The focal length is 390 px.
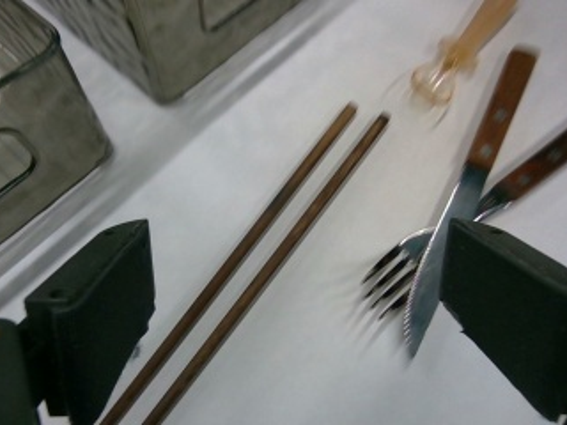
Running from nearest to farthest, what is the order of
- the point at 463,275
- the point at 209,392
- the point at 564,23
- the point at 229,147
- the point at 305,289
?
the point at 463,275 < the point at 209,392 < the point at 305,289 < the point at 229,147 < the point at 564,23

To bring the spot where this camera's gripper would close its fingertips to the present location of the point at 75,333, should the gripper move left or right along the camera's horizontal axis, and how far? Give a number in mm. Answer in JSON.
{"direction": "left", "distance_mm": 39}

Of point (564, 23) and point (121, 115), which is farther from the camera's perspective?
point (564, 23)

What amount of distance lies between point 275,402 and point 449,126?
17.8cm

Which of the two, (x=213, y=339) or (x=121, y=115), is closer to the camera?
(x=213, y=339)

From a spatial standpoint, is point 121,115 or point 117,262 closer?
point 117,262

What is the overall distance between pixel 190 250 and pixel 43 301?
0.13 metres

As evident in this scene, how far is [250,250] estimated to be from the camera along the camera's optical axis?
0.624 feet

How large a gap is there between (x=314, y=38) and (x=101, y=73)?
133 mm

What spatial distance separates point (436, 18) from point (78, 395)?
0.29m

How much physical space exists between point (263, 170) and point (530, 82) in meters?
0.18

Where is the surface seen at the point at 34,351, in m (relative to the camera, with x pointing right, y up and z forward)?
(-0.041, -0.023, 0.061)

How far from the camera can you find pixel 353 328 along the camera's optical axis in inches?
7.13

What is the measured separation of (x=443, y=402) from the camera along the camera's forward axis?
0.17 meters

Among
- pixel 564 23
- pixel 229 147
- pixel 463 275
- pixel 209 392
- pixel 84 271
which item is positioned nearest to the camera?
pixel 84 271

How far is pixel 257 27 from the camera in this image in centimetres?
23.3

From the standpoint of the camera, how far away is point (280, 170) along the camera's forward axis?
0.21 m

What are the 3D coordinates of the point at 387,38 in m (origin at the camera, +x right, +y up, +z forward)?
(0.067, 0.114, 0.252)

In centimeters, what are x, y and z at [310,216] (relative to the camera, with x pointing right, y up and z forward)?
(1.4, -0.2, 19.6)

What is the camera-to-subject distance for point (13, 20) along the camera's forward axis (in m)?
0.16

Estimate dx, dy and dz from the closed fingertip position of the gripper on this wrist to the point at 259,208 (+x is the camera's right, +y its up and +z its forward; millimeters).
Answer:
(-17, 10, 86)

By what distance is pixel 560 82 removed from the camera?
249 millimetres

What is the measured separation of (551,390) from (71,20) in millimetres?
268

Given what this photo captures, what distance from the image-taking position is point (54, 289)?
6.4cm

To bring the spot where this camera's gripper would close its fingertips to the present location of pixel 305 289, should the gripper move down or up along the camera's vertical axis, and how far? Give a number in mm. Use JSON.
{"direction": "down", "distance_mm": 30}

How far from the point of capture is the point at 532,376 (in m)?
0.07

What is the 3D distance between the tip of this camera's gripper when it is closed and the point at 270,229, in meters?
0.08
